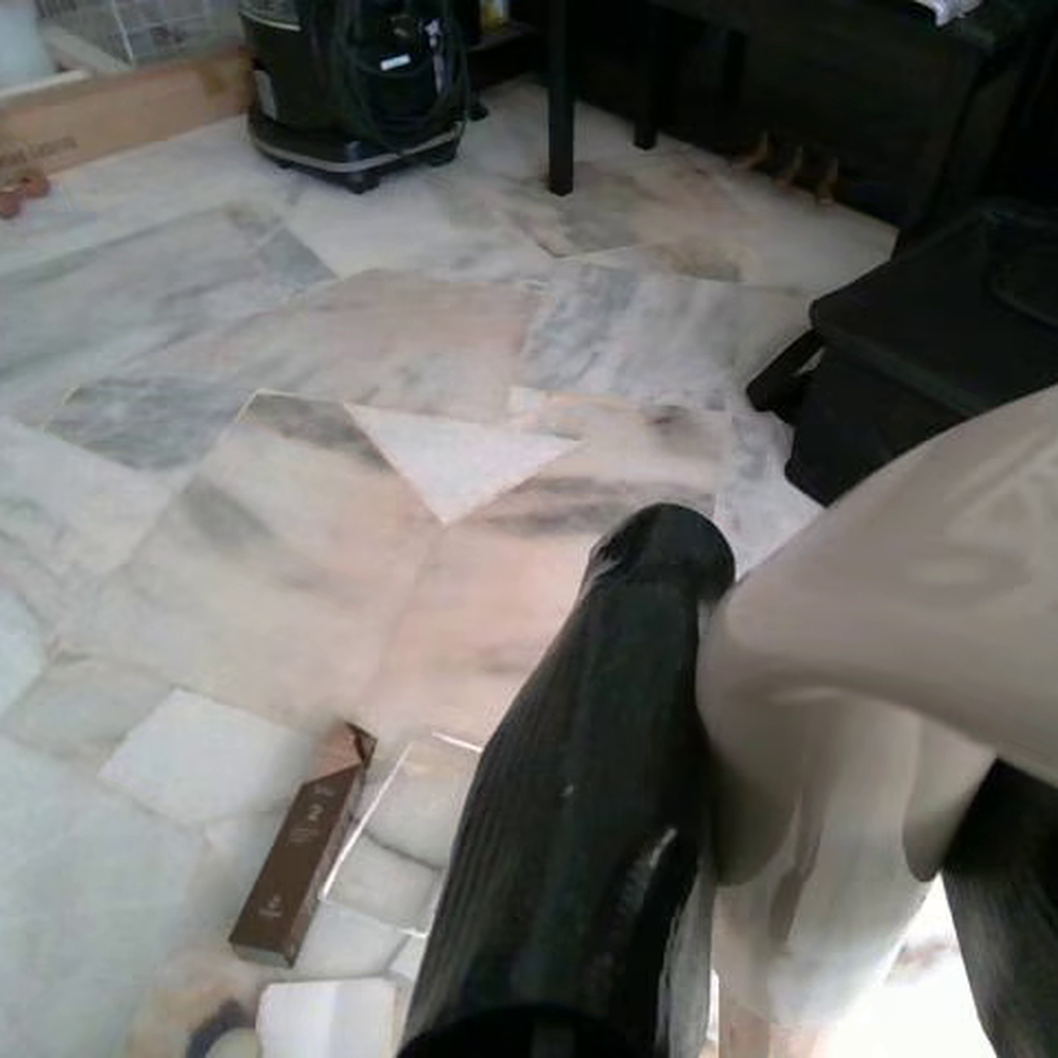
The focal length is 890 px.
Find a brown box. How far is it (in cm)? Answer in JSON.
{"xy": [296, 862], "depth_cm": 73.0}
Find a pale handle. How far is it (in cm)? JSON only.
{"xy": [1017, 662], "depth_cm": 8.1}
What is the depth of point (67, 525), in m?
0.985
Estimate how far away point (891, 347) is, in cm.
95.7
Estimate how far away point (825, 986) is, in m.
0.094
